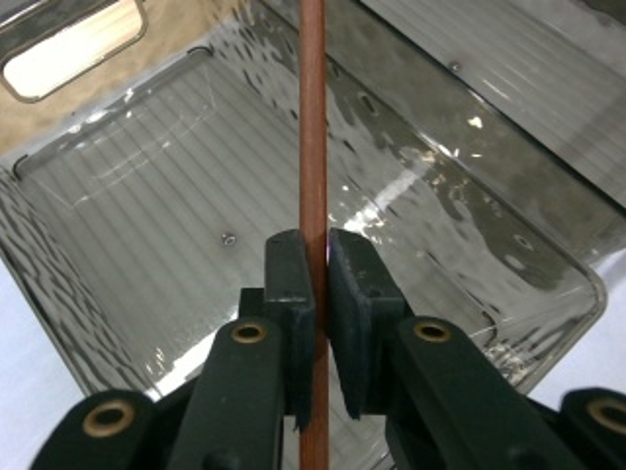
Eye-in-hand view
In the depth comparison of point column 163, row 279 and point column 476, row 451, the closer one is point column 476, row 451.
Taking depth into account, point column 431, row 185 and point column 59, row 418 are 20.4 centimetres apart.
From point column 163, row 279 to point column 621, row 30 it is 30.2 centimetres.
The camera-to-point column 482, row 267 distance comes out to 19.6 centimetres.
